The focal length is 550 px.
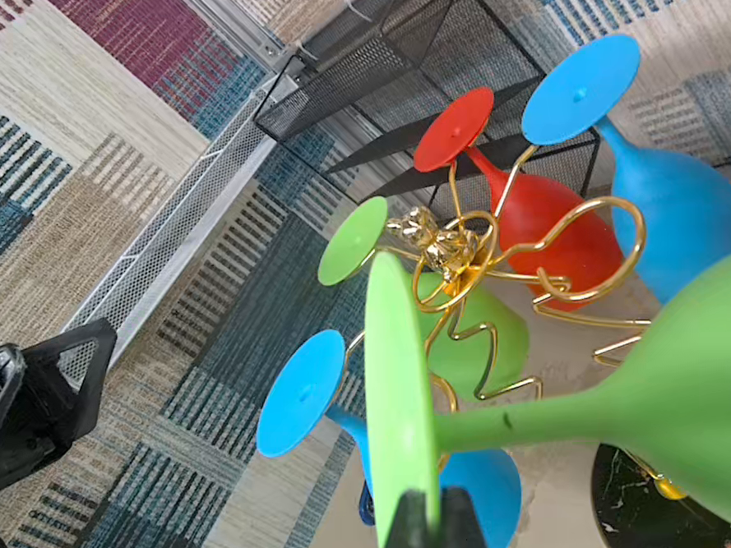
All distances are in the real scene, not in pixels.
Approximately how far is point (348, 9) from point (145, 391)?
52.3 centimetres

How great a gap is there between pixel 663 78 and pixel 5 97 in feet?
2.521

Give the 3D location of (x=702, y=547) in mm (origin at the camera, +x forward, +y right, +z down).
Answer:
(393, 243, 182)

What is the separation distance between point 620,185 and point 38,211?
26.74 inches

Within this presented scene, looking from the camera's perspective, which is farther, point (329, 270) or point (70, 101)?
point (70, 101)

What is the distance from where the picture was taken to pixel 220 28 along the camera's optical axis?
2.753 ft

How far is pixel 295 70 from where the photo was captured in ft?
2.600

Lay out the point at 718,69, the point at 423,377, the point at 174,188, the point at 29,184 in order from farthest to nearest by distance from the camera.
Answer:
the point at 174,188
the point at 29,184
the point at 718,69
the point at 423,377

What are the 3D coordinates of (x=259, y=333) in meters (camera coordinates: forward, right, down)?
(0.857, -0.150, 0.076)

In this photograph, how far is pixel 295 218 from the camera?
892 millimetres

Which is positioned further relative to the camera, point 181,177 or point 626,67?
point 181,177

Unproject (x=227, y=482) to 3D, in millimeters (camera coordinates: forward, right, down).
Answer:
(826, -183, 263)

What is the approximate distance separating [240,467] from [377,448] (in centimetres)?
75.7

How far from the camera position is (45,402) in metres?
0.392

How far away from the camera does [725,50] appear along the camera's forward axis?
1.617 feet

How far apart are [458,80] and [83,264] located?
526 millimetres

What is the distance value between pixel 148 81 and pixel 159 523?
1.796ft

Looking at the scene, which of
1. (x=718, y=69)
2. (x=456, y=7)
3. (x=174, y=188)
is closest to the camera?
(x=718, y=69)

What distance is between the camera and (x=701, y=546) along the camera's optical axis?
393 mm

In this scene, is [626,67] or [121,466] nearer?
[626,67]

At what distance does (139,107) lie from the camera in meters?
0.783

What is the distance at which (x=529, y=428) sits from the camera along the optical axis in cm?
12.3

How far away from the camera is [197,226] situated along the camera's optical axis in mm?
771
